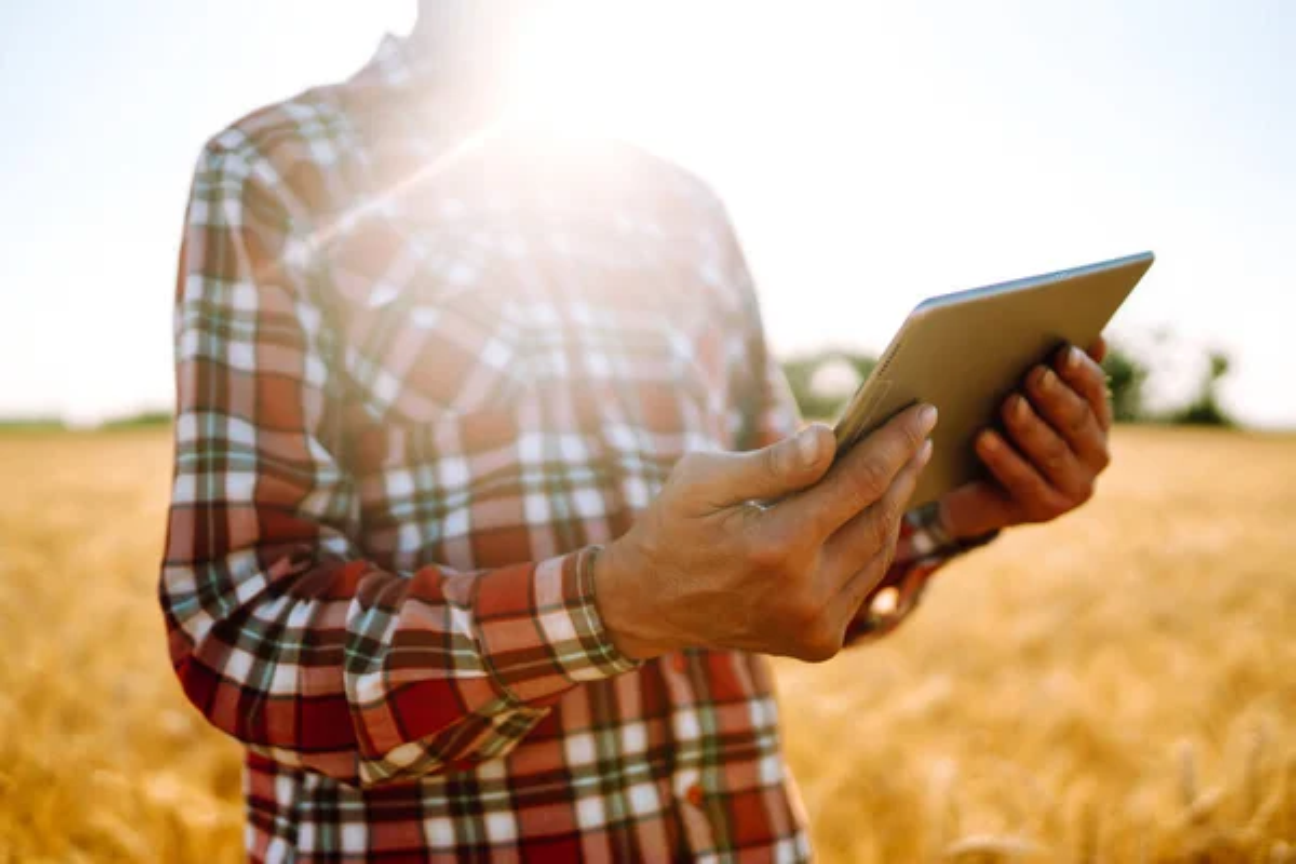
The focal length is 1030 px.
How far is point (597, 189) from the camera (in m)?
0.780
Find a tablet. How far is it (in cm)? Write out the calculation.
Position in the image: (981, 357)
Edge pixels: (839, 452), (1150, 253)
Apparent span = sqrt((1150 - 839)^2 + (452 - 253)^2) = 369 px
Physical span: about 20.0 cm
Depth = focal length * physical span / apparent span = 1030 * 20.0 / 369 = 55.8 cm
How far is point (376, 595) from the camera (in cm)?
53.3
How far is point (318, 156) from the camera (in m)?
0.620
